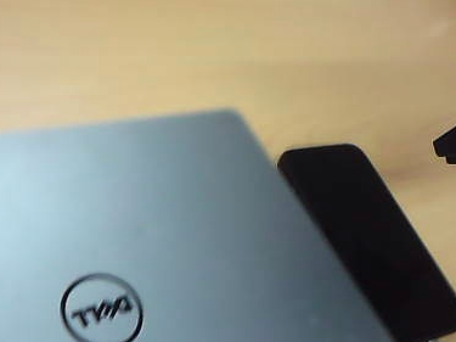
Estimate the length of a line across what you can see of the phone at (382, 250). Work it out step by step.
True span ~ 16.2 cm
Opposite edges: (312, 147), (440, 335)
Apparent span = sqrt((440 - 312)**2 + (335 - 147)**2) = 227 px
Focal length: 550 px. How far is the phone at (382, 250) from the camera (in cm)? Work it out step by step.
Depth = focal length * true span / apparent span = 550 * 16.2 / 227 = 39.3 cm
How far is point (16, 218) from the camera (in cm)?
27.2
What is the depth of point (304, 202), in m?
0.385
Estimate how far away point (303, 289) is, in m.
0.325
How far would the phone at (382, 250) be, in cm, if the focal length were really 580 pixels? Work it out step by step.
Depth = focal length * true span / apparent span = 580 * 16.2 / 227 = 41.4 cm
